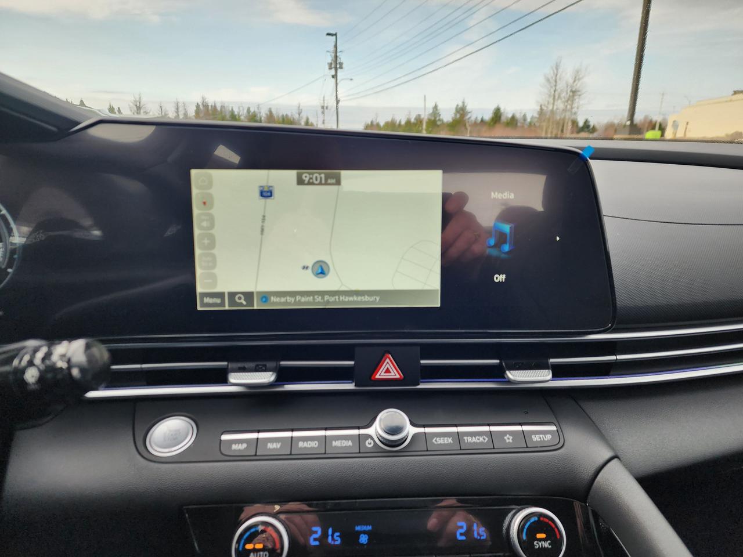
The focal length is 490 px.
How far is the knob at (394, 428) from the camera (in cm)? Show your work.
Opposite edges: (392, 408), (392, 448)
True size ≈ 2.5 cm
Size in the image = 448 - 408 = 40 px
Distance = focal length * true size / size in the image = 490 * 2.5 / 40 = 30.6 cm
